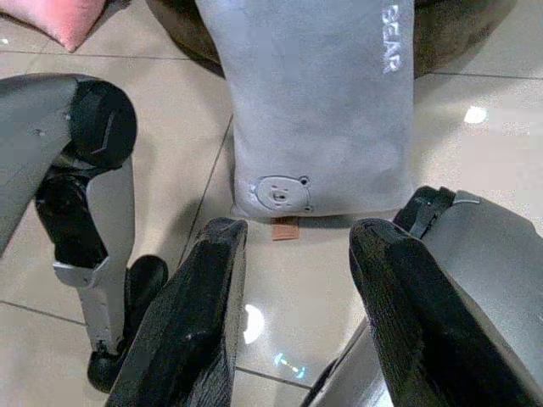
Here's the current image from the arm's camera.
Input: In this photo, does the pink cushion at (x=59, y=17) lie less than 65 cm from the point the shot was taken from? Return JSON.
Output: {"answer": false}
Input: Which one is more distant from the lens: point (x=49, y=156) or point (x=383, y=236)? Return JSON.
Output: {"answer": "point (x=49, y=156)"}
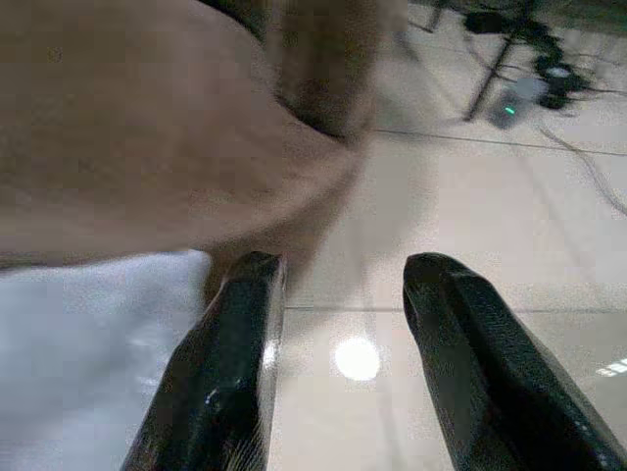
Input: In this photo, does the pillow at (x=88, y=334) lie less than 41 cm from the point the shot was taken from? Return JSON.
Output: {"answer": true}
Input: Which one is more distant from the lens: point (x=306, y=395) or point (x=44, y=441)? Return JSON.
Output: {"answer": "point (x=306, y=395)"}
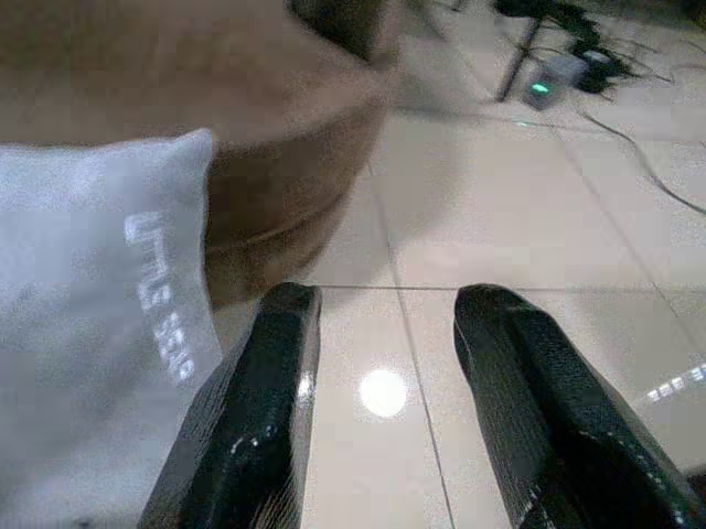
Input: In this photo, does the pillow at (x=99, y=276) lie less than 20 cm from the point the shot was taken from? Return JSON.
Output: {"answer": false}
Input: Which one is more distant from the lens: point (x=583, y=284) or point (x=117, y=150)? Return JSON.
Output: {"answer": "point (x=583, y=284)"}
